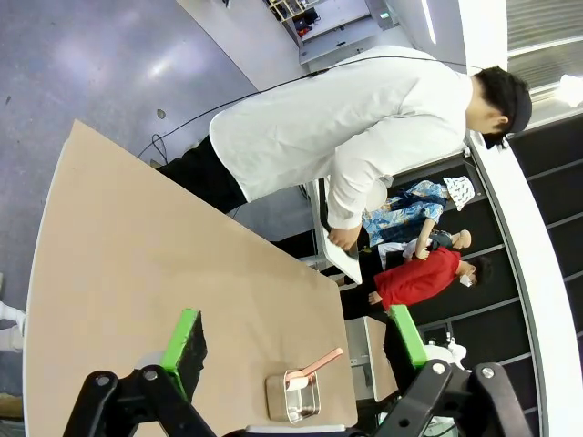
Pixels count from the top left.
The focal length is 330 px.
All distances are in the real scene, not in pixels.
Judging from the image, how far is the point at x=209, y=106 from the point at x=376, y=355? Answer: About 7.0 ft.
Judging from the image, how far is the point at x=474, y=248 from the point at x=172, y=124? Answer: About 13.5 ft.
Judging from the image, how far is the point at x=486, y=55 from the point at x=353, y=118? Answer: About 10.5 ft.
How far does the camera sit from the point at x=172, y=124? Answer: About 6.1 ft.
Depth estimate for the point at x=209, y=106, please. Answer: About 7.7 ft.
Report the depth value at the point at x=474, y=248. Answer: About 13.6 ft.
How much distance separates the camera from the point at x=486, y=55? Answer: About 9.0 ft.
From the camera, how far is the point at x=376, y=355? Answer: About 6.7 ft.
